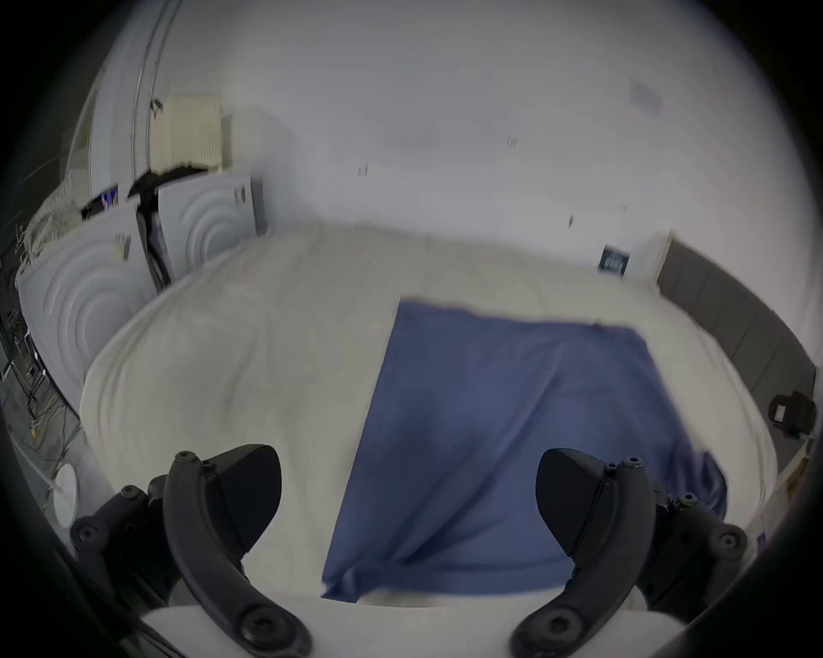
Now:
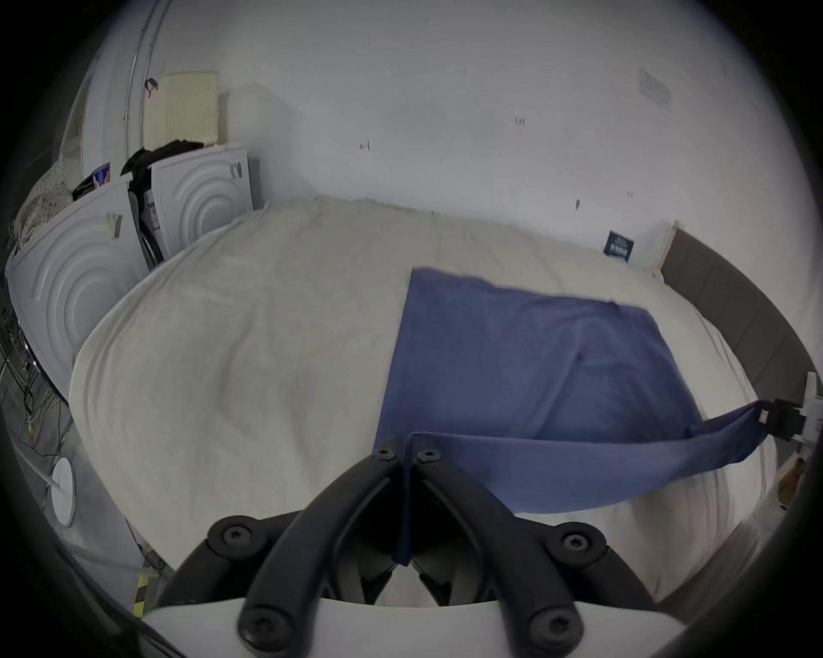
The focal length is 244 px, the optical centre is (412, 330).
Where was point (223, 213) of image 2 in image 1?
[228, 236]
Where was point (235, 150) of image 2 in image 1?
[238, 175]
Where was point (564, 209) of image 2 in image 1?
[557, 228]
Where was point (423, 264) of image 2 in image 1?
[412, 292]
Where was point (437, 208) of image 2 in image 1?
[433, 232]
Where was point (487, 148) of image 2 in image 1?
[479, 171]
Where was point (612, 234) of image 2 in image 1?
[607, 250]
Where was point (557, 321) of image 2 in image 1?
[537, 347]
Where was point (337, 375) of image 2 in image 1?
[326, 400]
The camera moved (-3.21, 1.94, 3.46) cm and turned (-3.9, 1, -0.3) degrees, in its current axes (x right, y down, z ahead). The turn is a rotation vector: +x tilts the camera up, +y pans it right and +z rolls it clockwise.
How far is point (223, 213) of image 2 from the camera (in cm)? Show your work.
Same point in image 1: (228, 236)
Lens distortion: too large to triangulate
Depth ≈ 80.3 cm
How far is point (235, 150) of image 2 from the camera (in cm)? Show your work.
Same point in image 1: (238, 175)
Lens distortion: too large to triangulate
Depth ≈ 72.0 cm
